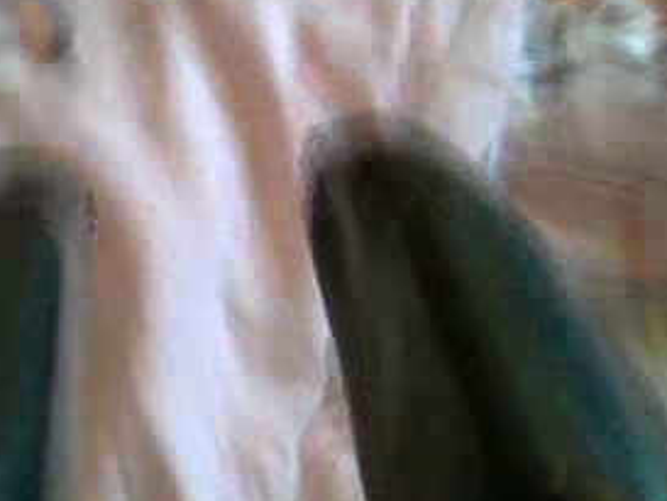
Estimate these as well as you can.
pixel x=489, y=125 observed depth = 15.5 in
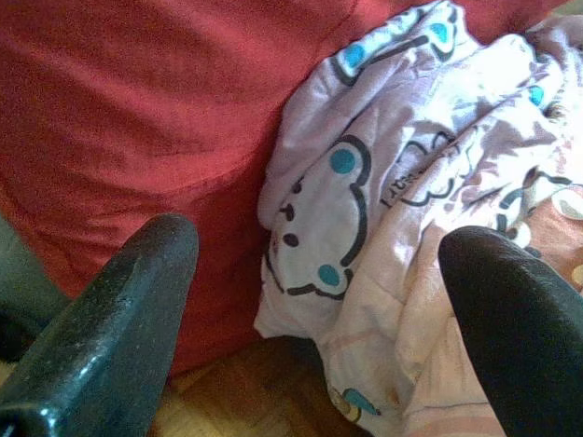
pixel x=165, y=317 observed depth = 3.1 in
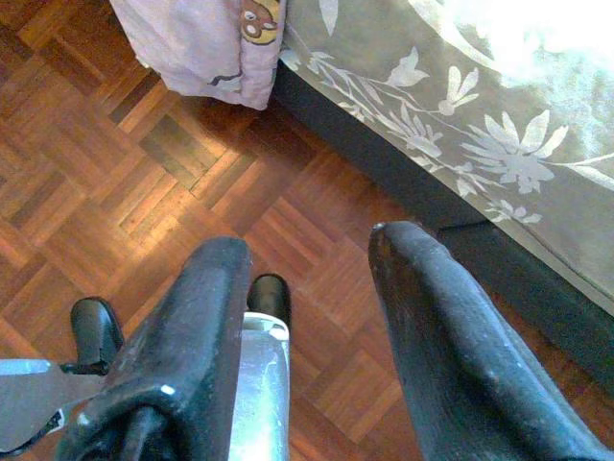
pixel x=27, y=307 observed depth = 26.1 in
